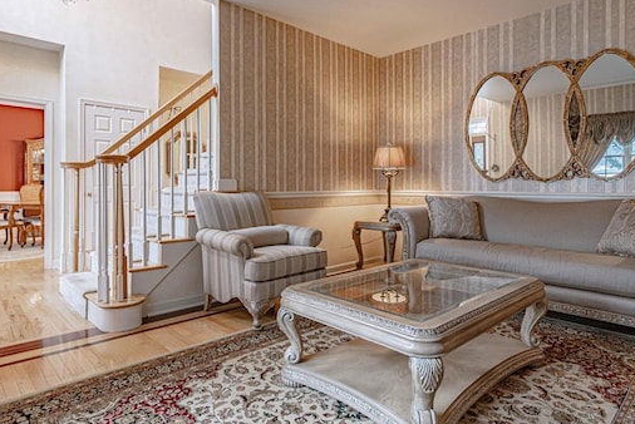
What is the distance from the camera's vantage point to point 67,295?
3363mm

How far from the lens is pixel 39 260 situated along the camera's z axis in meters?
5.23

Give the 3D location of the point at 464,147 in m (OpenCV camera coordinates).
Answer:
(1.55, -0.68, 4.04)

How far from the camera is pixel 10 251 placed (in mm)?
5819

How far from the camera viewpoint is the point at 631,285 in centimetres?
230

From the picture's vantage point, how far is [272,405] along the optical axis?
68.0 inches

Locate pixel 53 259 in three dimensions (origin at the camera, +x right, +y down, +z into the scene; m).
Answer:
(-3.17, 0.56, 4.80)

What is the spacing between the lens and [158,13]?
5.37 metres

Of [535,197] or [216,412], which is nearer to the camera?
[216,412]

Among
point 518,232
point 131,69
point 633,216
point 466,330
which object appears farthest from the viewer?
point 131,69

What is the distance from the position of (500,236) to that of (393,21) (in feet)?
7.44

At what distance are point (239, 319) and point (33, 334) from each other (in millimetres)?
1315

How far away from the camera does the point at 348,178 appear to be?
4610 mm

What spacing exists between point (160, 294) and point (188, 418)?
156 cm

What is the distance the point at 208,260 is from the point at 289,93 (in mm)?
1883

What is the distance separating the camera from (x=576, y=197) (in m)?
3.34

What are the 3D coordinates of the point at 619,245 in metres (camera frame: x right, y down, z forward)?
(2.06, 0.23, 2.62)

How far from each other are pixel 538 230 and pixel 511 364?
5.62ft

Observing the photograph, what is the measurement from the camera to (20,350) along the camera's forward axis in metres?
2.37

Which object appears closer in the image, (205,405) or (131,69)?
(205,405)

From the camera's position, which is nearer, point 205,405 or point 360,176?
point 205,405

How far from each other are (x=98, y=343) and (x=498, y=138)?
147 inches

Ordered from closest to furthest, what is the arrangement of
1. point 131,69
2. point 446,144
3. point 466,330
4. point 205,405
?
point 466,330 < point 205,405 < point 446,144 < point 131,69
